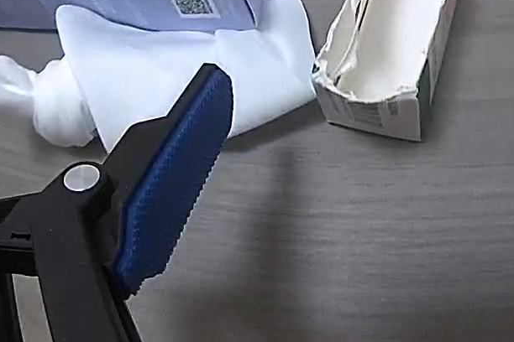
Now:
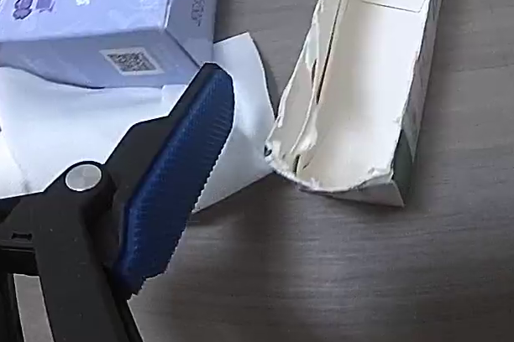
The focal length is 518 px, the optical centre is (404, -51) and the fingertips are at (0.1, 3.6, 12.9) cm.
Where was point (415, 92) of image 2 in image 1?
[438, 41]
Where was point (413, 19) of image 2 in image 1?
out of view
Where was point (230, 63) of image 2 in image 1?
[276, 16]
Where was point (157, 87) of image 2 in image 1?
[209, 32]
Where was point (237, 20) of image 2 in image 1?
out of view
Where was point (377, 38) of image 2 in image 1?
[405, 3]
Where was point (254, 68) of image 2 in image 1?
[299, 19]
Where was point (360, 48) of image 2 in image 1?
[391, 8]
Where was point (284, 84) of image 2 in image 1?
[328, 24]
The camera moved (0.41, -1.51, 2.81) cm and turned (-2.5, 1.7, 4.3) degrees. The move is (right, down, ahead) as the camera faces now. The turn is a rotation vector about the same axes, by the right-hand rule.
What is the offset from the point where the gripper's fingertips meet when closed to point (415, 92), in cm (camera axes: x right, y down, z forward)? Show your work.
Same point in image 1: (438, 41)
Lens distortion: small
Without the rotation = (438, 41) rotated by (2.5, -1.7, -4.3) degrees = (428, 16)
Shift in y = 16 - 92 = -76 px
Pixels from centre = 16 - (-51) = 67 px
Depth = (focal length * move down - pixels from centre * move ahead) / shift = (518 * (-1.51) - 67 * 2.81) / (-76) = (-782.18 - 188.27) / (-76) = -970.45 / (-76) = 12.8 cm
Right of the camera = (x - centre x) * depth / focal length = (415 - 404) * 12.8 / 518 = 0.3 cm
Down from the camera = (y - centre y) * depth / focal length = (92 - (-51)) * 12.8 / 518 = 3.5 cm
Offset = (right, down, depth) - fingertips = (0.3, 3.5, 12.8) - (0.1, 3.6, 12.9) = (0.2, -0.1, -0.1) cm
Between the fingers? yes
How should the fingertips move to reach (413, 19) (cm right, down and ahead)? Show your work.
Same point in image 1: out of view, so can't triangulate
Depth: about 14.6 cm
Right of the camera = (x - centre x) * depth / focal length = (413 - 404) * 14.6 / 518 = 0.3 cm
Down from the camera = (y - centre y) * depth / focal length = (19 - (-51)) * 14.6 / 518 = 2.0 cm
Offset = (right, down, depth) - fingertips = (0.3, 2.0, 14.6) - (0.1, 3.6, 12.9) = (0.2, -1.6, 1.7) cm
Between the fingers? no
